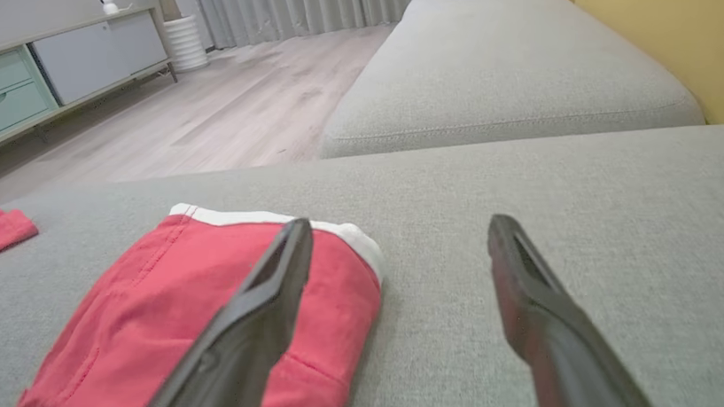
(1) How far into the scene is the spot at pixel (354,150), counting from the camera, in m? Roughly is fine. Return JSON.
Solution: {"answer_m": 0.64}
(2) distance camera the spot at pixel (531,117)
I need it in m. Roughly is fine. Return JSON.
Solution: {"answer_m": 0.57}
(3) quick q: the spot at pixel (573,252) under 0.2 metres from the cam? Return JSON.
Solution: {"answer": false}
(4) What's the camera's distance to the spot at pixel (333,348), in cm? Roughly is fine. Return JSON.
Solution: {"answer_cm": 21}
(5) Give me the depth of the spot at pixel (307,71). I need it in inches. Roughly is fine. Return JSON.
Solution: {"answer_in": 102}
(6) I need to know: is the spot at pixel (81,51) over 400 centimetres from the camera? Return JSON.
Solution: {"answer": false}
